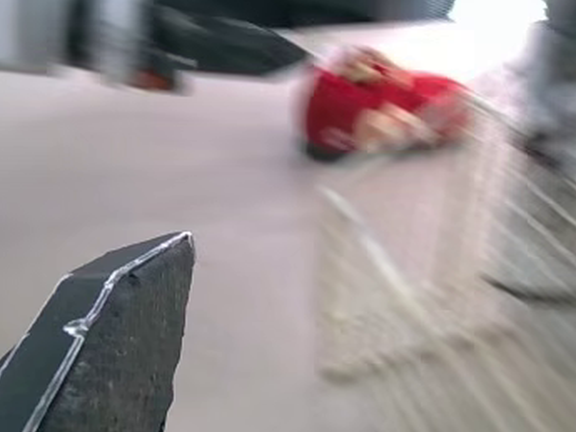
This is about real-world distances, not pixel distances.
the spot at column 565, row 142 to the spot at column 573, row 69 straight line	3 centimetres.
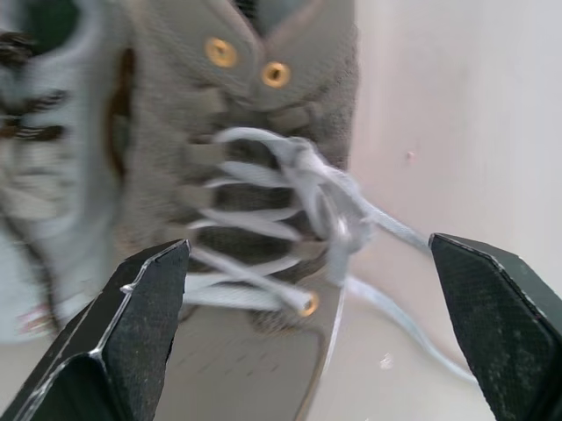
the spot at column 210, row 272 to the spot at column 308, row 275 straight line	3 centimetres.
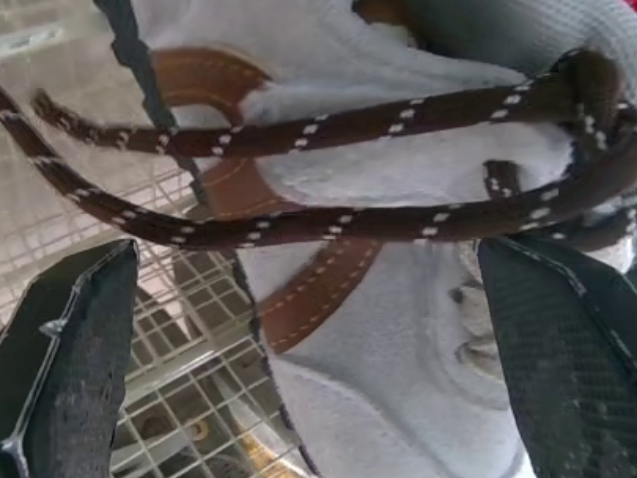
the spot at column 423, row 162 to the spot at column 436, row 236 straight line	1 centimetre.
